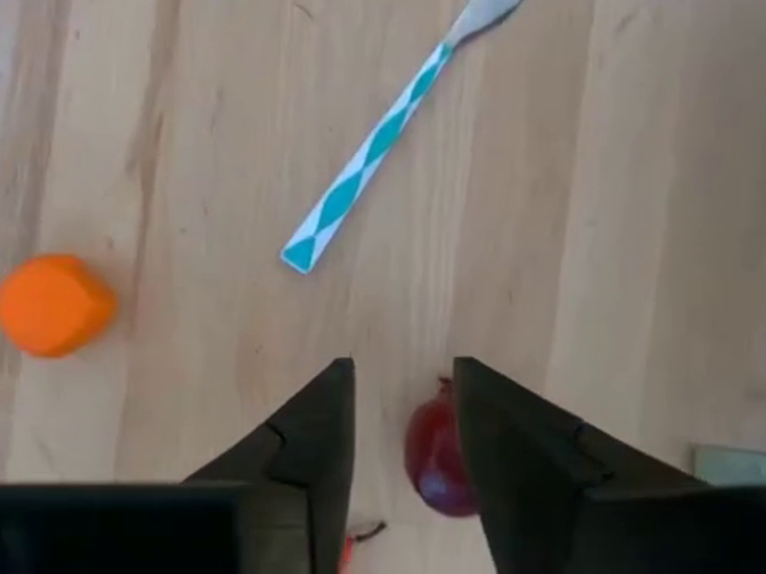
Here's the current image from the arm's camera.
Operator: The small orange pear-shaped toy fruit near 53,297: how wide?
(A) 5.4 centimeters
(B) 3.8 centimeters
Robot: (B)
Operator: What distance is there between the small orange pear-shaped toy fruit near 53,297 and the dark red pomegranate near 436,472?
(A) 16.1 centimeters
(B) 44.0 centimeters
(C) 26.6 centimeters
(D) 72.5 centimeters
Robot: (A)
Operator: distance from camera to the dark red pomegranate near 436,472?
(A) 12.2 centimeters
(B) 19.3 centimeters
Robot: (B)
